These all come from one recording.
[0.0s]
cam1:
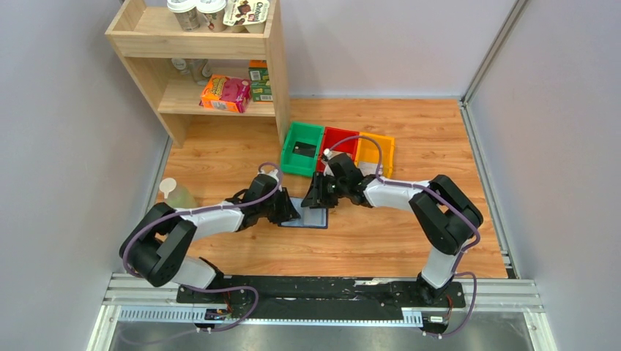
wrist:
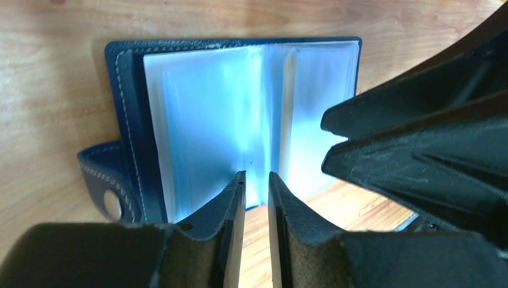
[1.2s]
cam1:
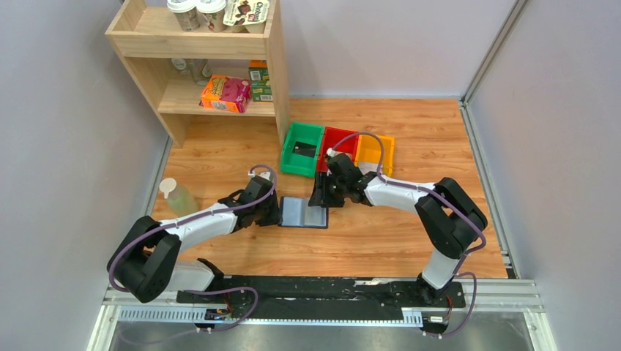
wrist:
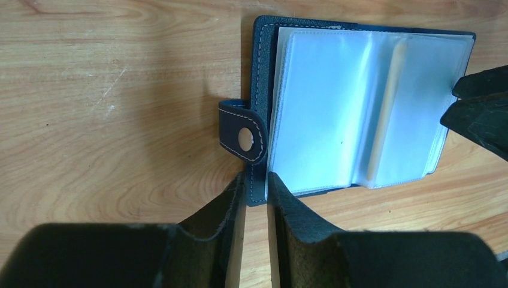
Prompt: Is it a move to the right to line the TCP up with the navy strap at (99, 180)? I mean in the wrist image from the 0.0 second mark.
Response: No

